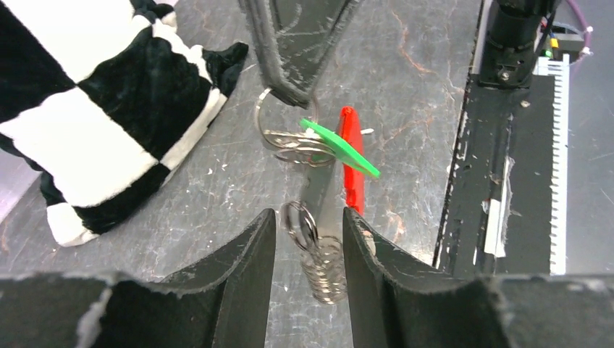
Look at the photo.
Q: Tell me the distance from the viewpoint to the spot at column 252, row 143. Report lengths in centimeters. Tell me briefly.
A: The distance from the camera to the spot at column 252, row 143 is 51.2 cm.
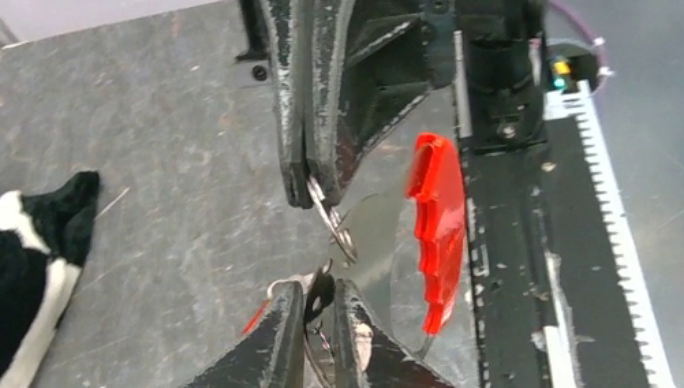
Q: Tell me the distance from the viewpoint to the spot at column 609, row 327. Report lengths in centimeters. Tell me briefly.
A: The distance from the camera to the spot at column 609, row 327 is 44.5 cm.
